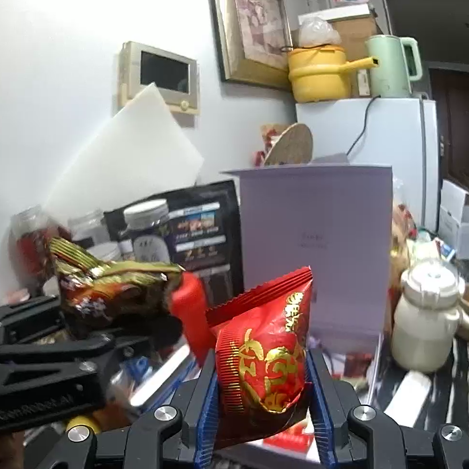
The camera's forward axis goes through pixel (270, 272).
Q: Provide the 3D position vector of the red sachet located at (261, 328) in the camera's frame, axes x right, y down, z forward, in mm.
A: [-1, 18, 103]
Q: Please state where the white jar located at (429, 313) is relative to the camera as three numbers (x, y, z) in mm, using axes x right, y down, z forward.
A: [214, 46, 340]
